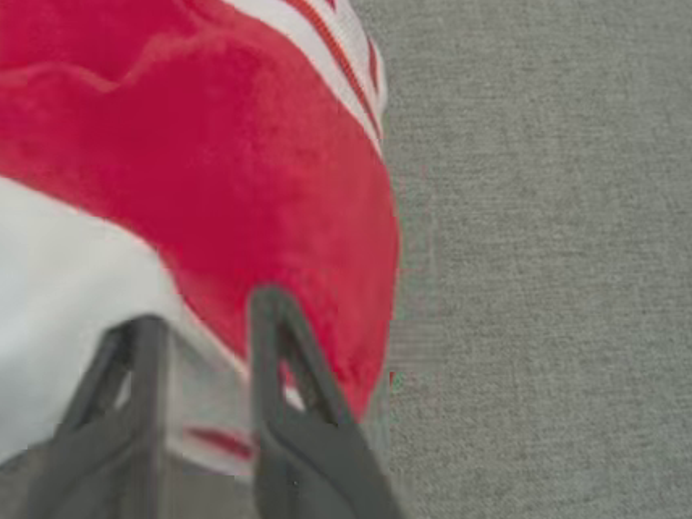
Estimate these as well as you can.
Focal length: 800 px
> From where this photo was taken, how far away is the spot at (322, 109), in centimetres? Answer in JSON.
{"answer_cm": 15.6}
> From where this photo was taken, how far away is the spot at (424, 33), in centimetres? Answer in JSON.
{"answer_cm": 22.5}
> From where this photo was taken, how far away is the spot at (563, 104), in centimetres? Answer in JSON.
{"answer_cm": 22.9}
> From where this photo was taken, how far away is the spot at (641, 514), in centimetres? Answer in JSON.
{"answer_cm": 19.5}
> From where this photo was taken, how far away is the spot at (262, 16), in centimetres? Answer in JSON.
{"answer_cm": 16.5}
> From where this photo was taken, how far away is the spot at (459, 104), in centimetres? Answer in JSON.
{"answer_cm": 21.9}
